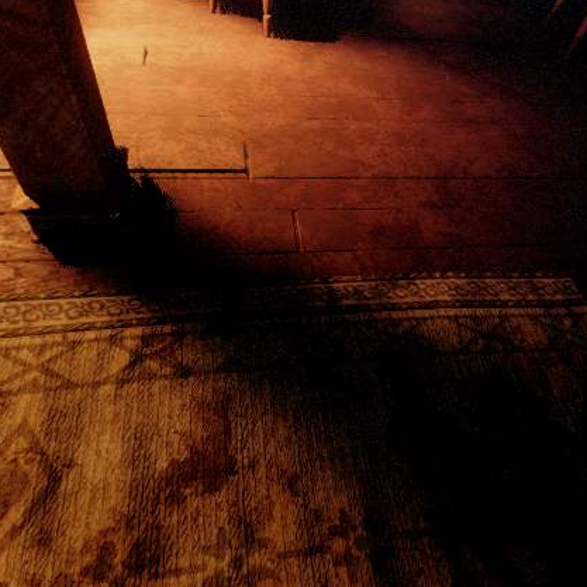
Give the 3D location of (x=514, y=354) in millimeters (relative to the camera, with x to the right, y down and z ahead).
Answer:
(877, 237, 1726)

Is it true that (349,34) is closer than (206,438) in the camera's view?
No

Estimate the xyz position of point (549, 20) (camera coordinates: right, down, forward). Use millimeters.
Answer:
(2068, -2199, 3465)

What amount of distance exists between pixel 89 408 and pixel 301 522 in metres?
0.76

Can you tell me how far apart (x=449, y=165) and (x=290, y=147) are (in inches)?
34.9

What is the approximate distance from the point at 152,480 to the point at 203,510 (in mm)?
177

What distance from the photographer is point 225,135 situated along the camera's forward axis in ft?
7.93

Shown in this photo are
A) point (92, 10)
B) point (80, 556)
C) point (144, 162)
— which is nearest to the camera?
point (80, 556)

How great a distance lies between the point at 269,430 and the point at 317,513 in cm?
29

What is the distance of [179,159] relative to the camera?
7.33 ft

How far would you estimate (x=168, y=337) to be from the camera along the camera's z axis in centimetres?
165

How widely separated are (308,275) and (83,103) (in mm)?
1014

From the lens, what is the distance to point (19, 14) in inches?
49.3

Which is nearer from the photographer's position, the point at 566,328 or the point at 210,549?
the point at 210,549

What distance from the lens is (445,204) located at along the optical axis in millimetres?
2253

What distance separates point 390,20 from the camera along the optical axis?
11.3 ft

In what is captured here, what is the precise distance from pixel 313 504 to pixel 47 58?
1.53m

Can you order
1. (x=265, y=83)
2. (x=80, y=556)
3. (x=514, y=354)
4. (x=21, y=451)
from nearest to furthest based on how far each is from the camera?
1. (x=80, y=556)
2. (x=21, y=451)
3. (x=514, y=354)
4. (x=265, y=83)

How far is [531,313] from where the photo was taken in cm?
186

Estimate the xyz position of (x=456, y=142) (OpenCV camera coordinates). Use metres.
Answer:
(0.97, -0.89, 2.57)

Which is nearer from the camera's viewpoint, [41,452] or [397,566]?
[397,566]

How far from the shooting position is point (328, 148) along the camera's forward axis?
244cm

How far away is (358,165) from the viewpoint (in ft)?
7.79
